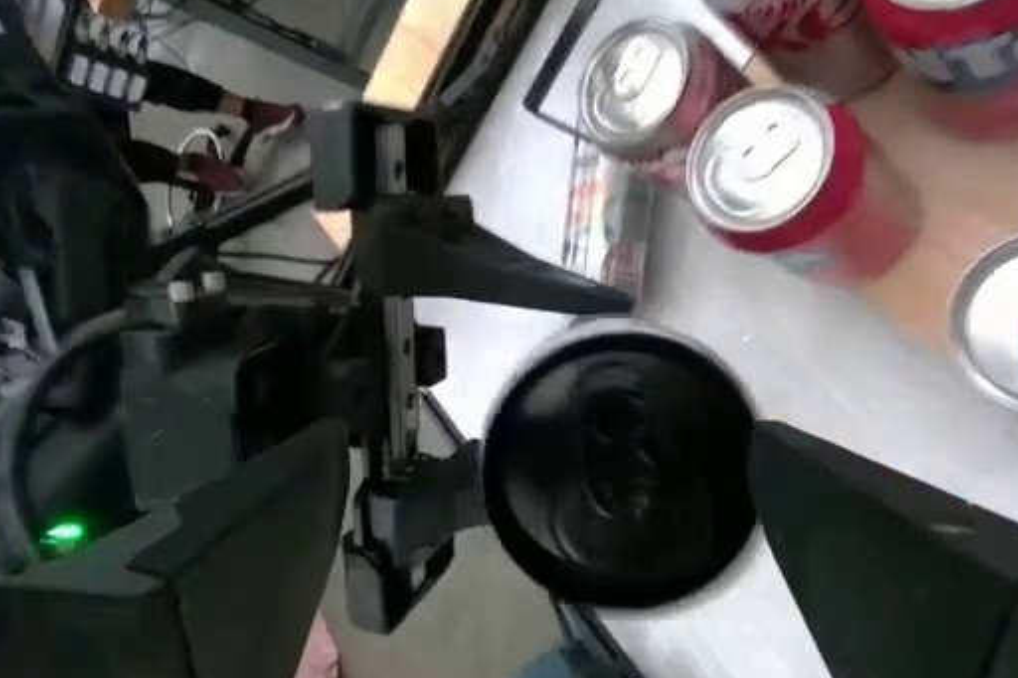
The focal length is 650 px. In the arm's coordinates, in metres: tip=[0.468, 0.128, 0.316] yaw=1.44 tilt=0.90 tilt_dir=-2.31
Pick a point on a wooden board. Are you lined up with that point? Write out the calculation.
Wooden board: at (1003, 189)
Spot straight below the gripper: (640, 447)
Error right in the picture ≈ 0.031 m
Error up in the picture ≈ 0.103 m
Picture right, in the arm's axes = (cos(yaw), sin(yaw)) = (cos(1.44), sin(1.44)) = (0.130, 0.991)
Picture up, in the arm's axes = (-sin(yaw), cos(yaw)) = (-0.991, 0.130)
Move = error right * picture right + error up * picture up = 0.031 * (0.130, 0.991) + 0.103 * (-0.991, 0.130) = (-0.098, 0.044) m
Target = tip + move = (0.468, 0.128) + (-0.098, 0.044) = (0.370, 0.172) m
Distance to move = sqrt((-0.098)^2 + 0.044^2) = 0.107 m
Lined up (within 0.02 m)? 0.107 >= 0.02, so no
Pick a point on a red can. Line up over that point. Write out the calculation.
Red can: at (804, 199)
Spot straight below the gripper: (640, 447)
Error right in the picture ≈ -0.010 m, after correcting for the viewing angle (in raw pixels, the point is right of the landing spot)
Error up in the picture ≈ 0.080 m
Picture right, in the arm's axes = (cos(yaw), sin(yaw)) = (cos(1.44), sin(1.44)) = (0.130, 0.991)
Picture up, in the arm's axes = (-sin(yaw), cos(yaw)) = (-0.991, 0.130)
Move = error right * picture right + error up * picture up = -0.010 * (0.130, 0.991) + 0.080 * (-0.991, 0.130) = (-0.081, 0.000) m
Target = tip + move = (0.468, 0.128) + (-0.081, 0.000) = (0.387, 0.128) m
Distance to move = sqrt((-0.081)^2 + 0.000^2) = 0.081 m
Lined up before moving (within 0.02 m)? 0.081 >= 0.02, so no
